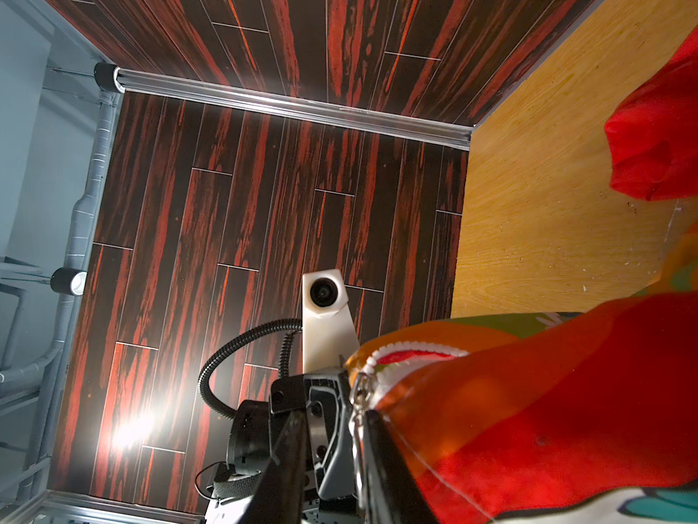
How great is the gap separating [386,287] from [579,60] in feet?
1.77

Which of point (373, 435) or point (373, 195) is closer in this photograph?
point (373, 435)

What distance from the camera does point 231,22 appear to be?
1.779ft

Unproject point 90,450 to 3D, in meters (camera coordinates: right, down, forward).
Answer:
(-0.659, 0.450, 0.706)

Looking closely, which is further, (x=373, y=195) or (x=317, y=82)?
(x=373, y=195)

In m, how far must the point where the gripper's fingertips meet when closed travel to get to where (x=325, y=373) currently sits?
0.10

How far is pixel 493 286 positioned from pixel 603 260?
21.9cm

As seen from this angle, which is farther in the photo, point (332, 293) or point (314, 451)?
point (332, 293)

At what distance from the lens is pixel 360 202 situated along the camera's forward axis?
2.629ft

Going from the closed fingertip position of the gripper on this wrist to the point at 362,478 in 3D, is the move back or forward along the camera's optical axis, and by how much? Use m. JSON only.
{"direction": "back", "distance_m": 0.027}

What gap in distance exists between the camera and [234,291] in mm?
756

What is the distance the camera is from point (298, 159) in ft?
2.61

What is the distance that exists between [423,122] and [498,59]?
0.25 m

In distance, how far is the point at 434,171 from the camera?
2.706 ft

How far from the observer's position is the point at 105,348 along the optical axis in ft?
2.37

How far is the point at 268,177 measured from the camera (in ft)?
2.57

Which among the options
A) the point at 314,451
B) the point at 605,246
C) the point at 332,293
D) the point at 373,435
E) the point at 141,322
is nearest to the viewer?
the point at 373,435

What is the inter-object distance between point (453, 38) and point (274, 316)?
67.2 centimetres

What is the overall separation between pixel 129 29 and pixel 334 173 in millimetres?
534

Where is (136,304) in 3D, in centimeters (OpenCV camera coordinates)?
(-56.1, 10.5, 73.4)

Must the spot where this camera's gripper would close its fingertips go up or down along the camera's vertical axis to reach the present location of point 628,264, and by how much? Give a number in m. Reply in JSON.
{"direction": "up", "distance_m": 0.047}

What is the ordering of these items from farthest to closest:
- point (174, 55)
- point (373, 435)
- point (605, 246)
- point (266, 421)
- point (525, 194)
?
point (174, 55), point (525, 194), point (605, 246), point (266, 421), point (373, 435)

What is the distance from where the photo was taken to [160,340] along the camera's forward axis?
2.406ft

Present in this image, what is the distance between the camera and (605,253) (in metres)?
0.35

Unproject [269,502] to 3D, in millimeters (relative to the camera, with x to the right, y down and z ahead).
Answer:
(-17, 47, 61)

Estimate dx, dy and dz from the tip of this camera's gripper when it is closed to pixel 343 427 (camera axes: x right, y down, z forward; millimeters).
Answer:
(5, 22, 42)

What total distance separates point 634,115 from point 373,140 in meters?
0.61
